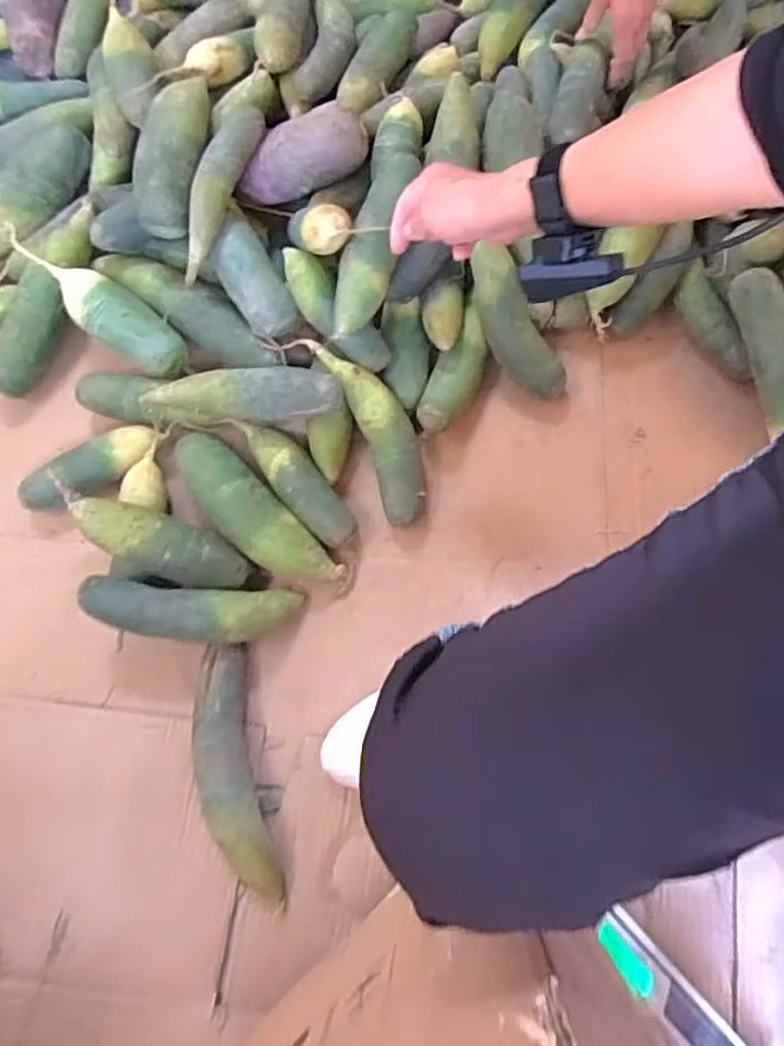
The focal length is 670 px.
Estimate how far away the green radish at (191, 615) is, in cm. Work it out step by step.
Endpoints: (77, 597), (299, 614)
Actual size ≈ 22.4 cm
Size in the image = √((299 - 77)² + (614 - 597)²) = 223 px
Depth = focal length · actual size / size in the image = 670 · 22.4 / 223 = 67.3 cm
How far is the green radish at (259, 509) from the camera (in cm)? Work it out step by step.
Endpoints: (176, 438), (313, 586)
Actual size ≈ 21.8 cm
Size in the image = √((313 - 176)² + (586 - 438)²) = 202 px
Depth = focal length · actual size / size in the image = 670 · 21.8 / 202 = 72.3 cm
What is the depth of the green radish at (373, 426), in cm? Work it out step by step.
Endpoints: (320, 343), (408, 527)
Actual size ≈ 23.0 cm
Size in the image = √((408 - 320)² + (527 - 343)²) = 204 px
Depth = focal length · actual size / size in the image = 670 · 23.0 / 204 = 75.5 cm
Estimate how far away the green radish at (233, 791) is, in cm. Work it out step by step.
Endpoints: (217, 647), (260, 902)
Actual size ≈ 24.9 cm
Size in the image = √((260 - 217)² + (902 - 647)²) = 259 px
Depth = focal length · actual size / size in the image = 670 · 24.9 / 259 = 64.4 cm
